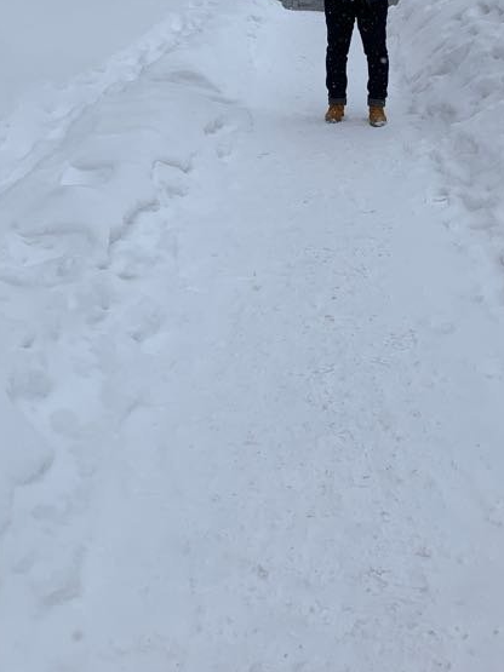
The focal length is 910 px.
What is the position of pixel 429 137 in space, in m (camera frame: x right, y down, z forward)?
(1.09, -1.22, 5.43)

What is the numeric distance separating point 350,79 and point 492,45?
1707 mm

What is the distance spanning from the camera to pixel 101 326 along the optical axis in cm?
325

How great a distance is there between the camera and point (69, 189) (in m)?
4.04

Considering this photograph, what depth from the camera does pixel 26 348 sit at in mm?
2943

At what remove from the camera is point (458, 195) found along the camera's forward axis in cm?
443

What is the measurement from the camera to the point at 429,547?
2386mm

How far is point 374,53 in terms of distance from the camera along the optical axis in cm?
579

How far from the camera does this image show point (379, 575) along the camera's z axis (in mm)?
2316

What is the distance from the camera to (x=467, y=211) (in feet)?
13.9

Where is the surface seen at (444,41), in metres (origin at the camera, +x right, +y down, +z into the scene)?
(1.52, -2.34, 6.93)

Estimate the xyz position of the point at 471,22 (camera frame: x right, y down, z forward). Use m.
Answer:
(1.71, -2.44, 6.76)

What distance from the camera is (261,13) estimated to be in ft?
34.8
